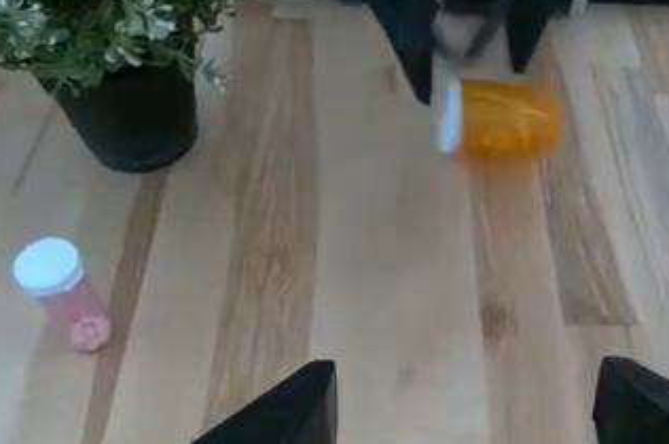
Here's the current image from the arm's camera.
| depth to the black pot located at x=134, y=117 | 0.36 meters. |
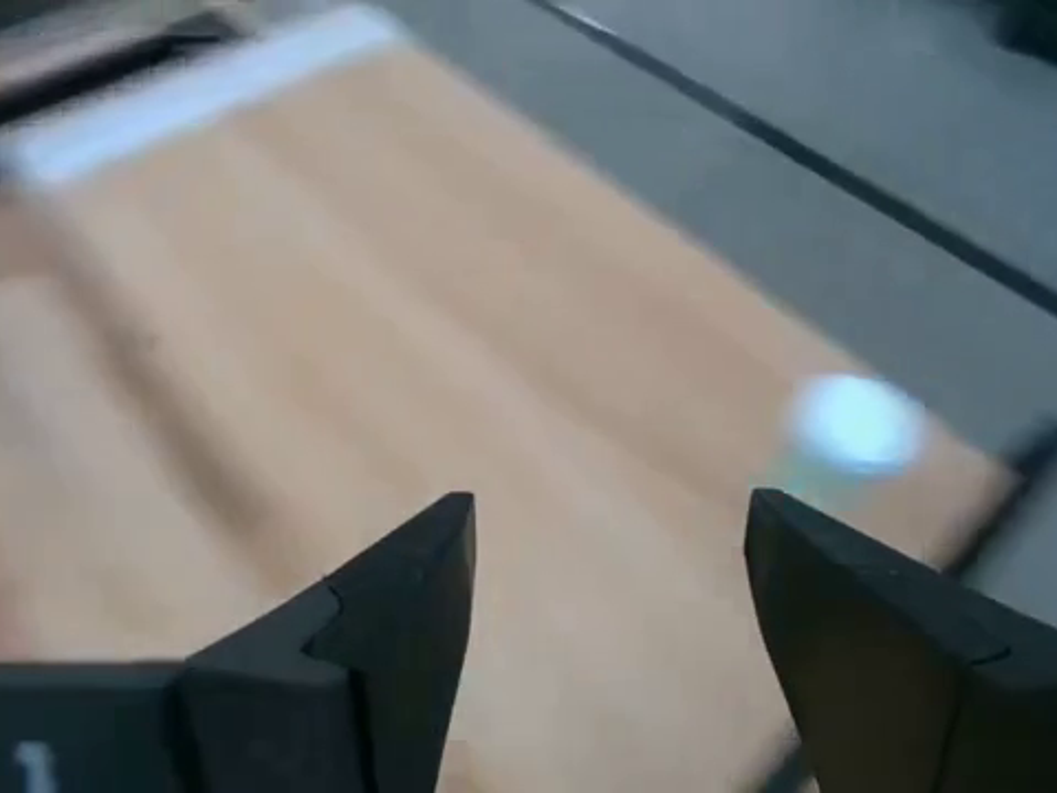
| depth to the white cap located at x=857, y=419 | 0.26 meters. |
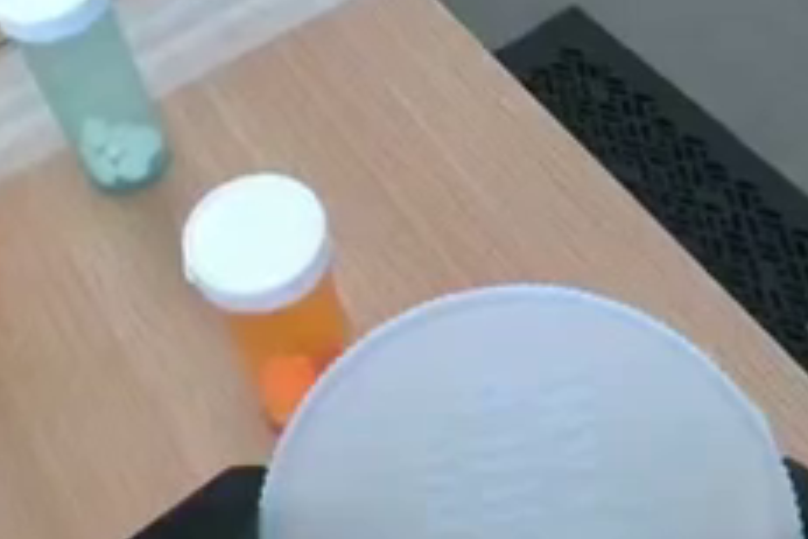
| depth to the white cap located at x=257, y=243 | 0.20 meters. |
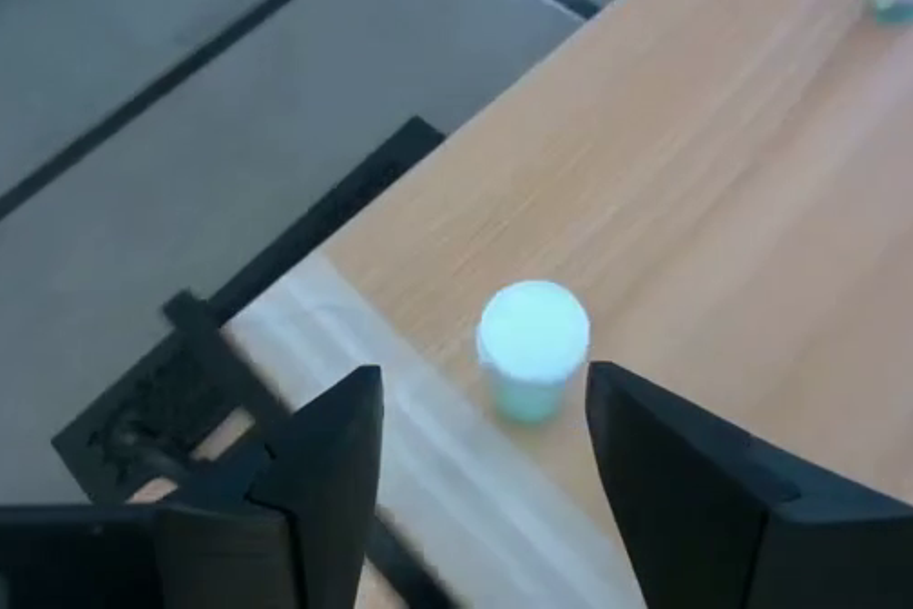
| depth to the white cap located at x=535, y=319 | 0.14 meters. |
